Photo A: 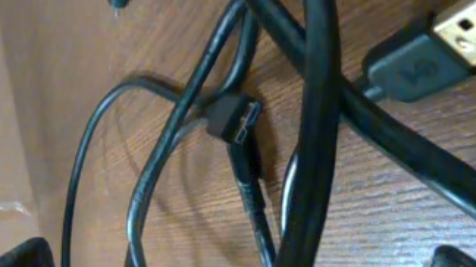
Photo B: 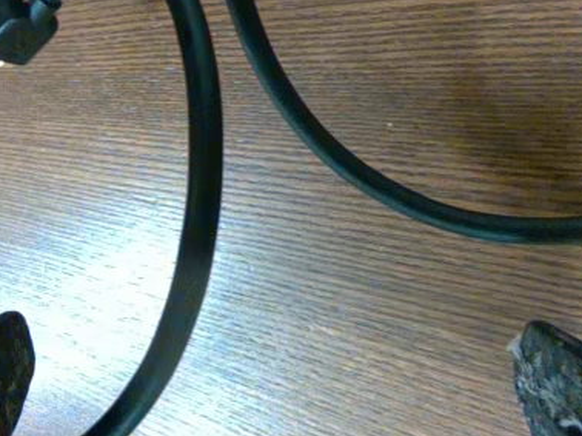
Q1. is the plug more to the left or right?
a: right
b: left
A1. b: left

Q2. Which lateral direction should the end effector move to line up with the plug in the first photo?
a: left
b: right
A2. b: right

